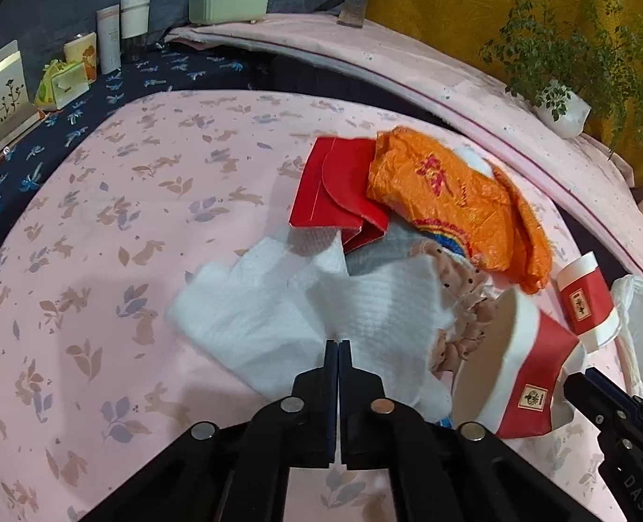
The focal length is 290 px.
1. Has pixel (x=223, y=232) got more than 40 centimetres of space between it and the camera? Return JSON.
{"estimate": false}
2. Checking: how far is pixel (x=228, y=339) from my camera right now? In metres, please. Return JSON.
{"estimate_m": 0.146}
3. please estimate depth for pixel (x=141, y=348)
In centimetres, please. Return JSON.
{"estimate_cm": 13.8}
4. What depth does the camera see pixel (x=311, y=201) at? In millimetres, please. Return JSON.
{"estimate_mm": 170}
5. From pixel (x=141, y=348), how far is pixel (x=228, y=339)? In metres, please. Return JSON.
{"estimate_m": 0.055}
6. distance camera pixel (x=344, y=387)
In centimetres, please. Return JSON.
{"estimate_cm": 8.7}
